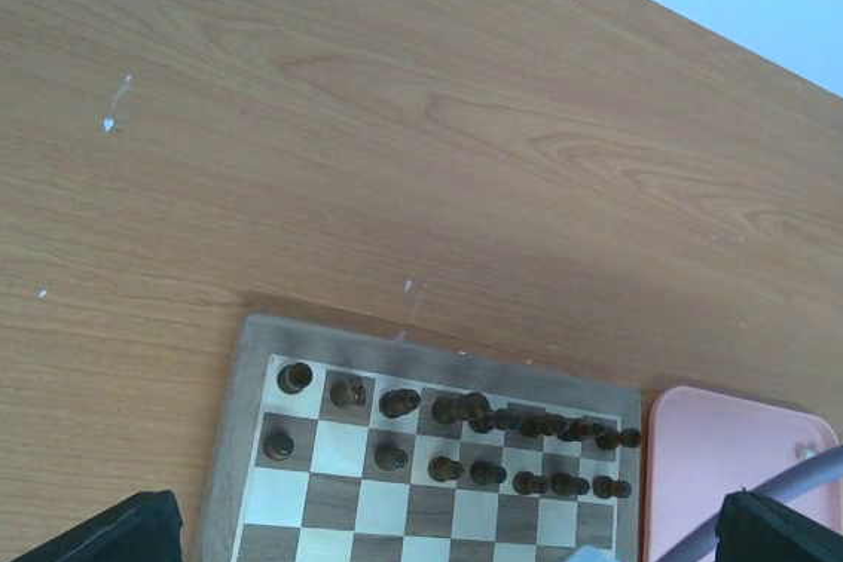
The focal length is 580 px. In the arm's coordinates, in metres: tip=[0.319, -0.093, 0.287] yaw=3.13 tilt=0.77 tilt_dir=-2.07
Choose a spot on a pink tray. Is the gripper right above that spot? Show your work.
Pink tray: pixel (715, 443)
Where the gripper would land: (260, 475)
Gap right in the picture: about 0.362 m
Gap up in the picture: about 0.019 m
Picture right, in the arm's axes = (cos(yaw), sin(yaw)) = (cos(3.13), sin(3.13)) = (-1.000, 0.012)
Picture up, in the arm's axes = (-sin(yaw), cos(yaw)) = (-0.012, -1.000)
Move = gap right * picture right + gap up * picture up = 0.362 * (-1.000, 0.012) + 0.019 * (-0.012, -1.000) = (-0.362, -0.015) m
New position = tip + move = (0.319, -0.093) + (-0.362, -0.015) = (-0.043, -0.108) m
Length of the move = sqrt((-0.362)^2 + (-0.015)^2) = 0.362 m
Lined up (within 0.02 m)? 0.362 >= 0.02, so no
